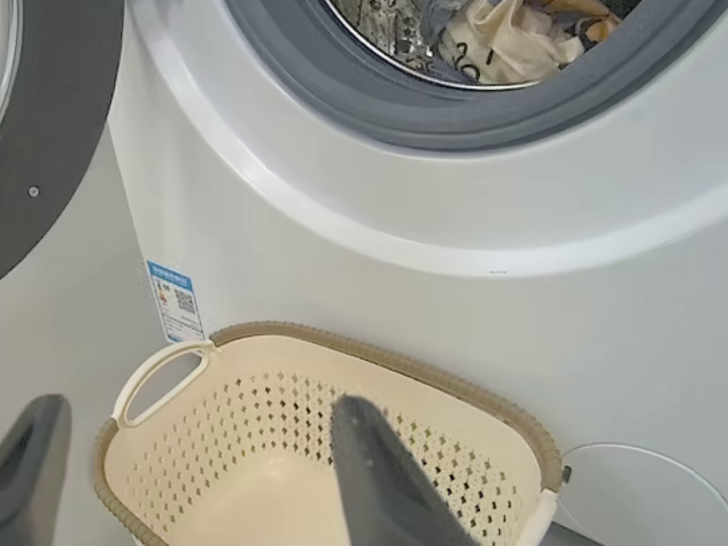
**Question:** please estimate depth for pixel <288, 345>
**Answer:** 53.2 cm

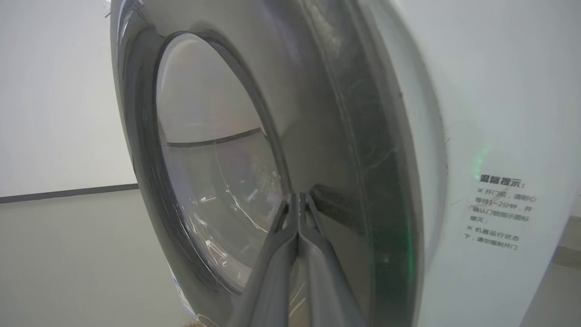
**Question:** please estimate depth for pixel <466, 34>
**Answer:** 10.2 cm

